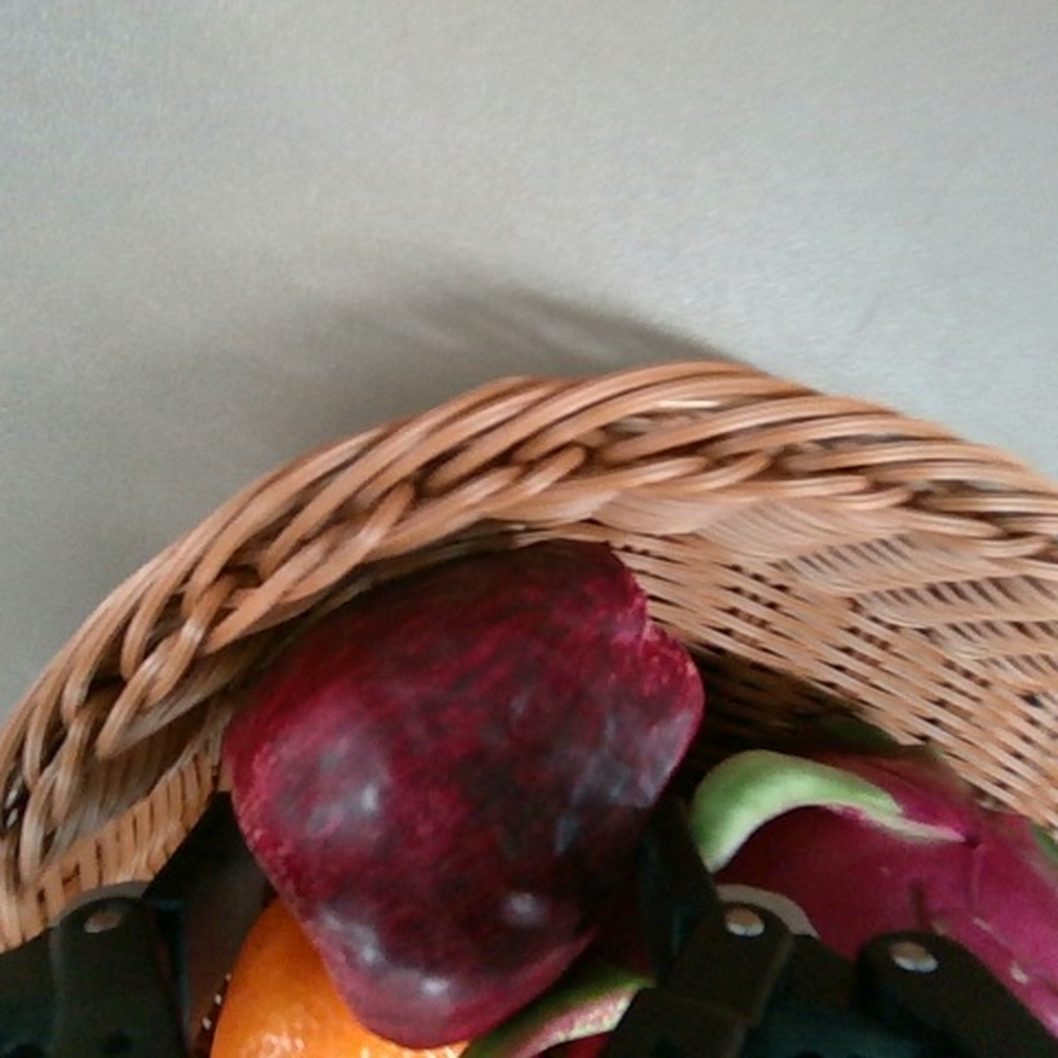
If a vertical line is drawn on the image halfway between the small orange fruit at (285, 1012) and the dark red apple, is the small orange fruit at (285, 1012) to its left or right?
Left

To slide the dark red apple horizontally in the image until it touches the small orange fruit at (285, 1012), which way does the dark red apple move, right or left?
Left

